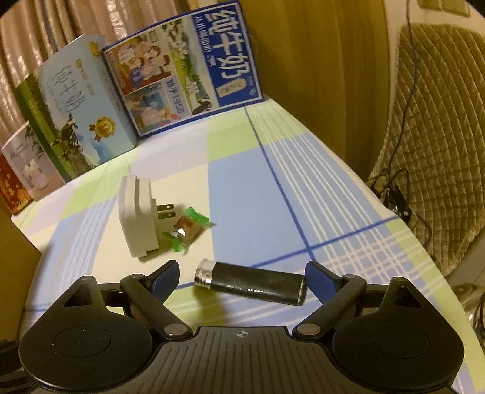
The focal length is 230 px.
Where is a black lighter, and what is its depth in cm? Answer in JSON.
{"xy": [283, 288], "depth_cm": 15.0}
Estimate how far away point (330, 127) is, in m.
0.63
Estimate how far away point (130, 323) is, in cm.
5.5
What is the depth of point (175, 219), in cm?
23.5
